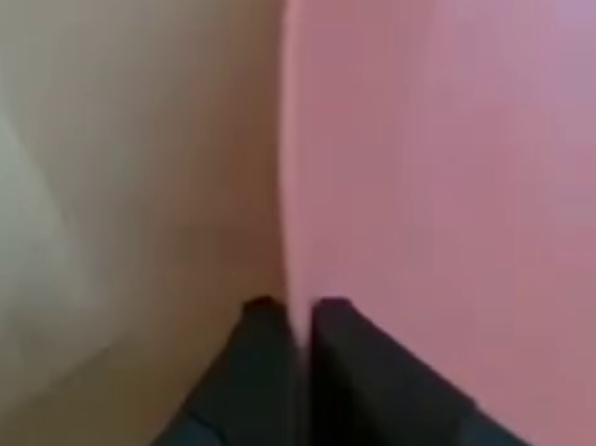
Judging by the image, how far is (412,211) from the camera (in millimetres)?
136

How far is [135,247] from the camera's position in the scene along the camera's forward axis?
0.114 metres

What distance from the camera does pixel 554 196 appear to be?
153 mm

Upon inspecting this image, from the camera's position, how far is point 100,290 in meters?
0.111

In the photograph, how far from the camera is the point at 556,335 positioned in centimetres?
15.3

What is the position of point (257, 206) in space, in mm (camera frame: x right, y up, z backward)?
(-6, 3, -124)

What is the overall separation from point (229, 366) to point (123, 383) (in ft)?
0.118

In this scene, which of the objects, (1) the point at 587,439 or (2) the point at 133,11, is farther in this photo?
(1) the point at 587,439

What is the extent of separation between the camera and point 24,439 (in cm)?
10.5

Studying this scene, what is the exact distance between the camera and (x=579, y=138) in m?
0.156

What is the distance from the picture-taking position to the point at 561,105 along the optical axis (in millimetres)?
154

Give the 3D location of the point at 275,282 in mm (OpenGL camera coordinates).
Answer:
(-4, -9, -125)

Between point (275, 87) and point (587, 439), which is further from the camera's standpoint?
point (587, 439)

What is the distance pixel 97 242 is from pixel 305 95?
37mm

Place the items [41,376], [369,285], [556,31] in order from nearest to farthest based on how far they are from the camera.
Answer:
[41,376], [369,285], [556,31]

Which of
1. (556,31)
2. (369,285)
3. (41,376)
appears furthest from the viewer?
(556,31)

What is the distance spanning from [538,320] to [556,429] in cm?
2.0

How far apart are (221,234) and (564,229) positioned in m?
0.068

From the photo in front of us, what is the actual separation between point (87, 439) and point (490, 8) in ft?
0.322

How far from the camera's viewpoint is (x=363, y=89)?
0.130 m

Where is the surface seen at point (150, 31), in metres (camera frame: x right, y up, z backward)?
(-0.021, 0.027, -0.115)

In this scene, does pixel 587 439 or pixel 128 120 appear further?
pixel 587 439
